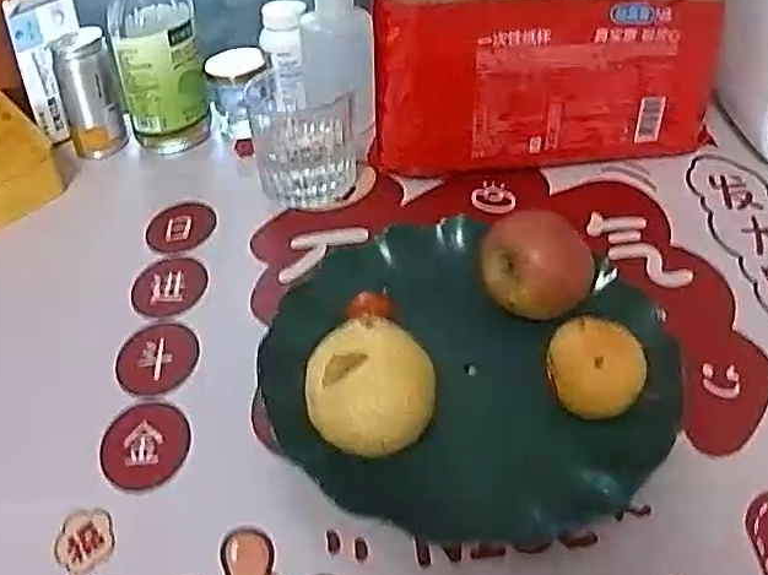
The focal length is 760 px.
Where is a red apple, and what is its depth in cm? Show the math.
Location: (539, 270)
Endpoints: (489, 292), (582, 238)
Span in pixels = √((582 - 489)² + (292 - 238)²) = 108 px
Real span ≈ 6.5 cm
Distance from the camera = focal length · real span / span in pixels = 760 · 6.5 / 108 = 45.7 cm
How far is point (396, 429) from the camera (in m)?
0.368
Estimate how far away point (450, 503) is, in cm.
37.6
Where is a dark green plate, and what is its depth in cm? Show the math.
Location: (504, 464)
Endpoints: (273, 322), (670, 451)
Span in pixels = √((670 - 273)² + (451 - 322)²) = 417 px
Real span ≈ 23.5 cm
Distance from the camera = focal length · real span / span in pixels = 760 · 23.5 / 417 = 42.8 cm
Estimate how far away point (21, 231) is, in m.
0.547
